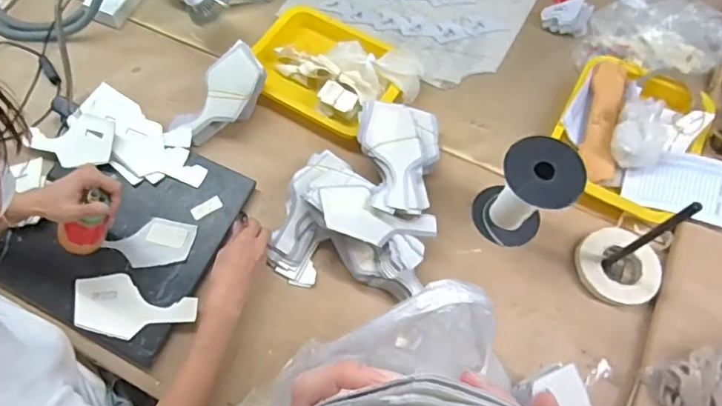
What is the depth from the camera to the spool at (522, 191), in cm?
73.6
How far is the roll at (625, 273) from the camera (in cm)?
76.2
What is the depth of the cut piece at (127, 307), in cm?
75.8
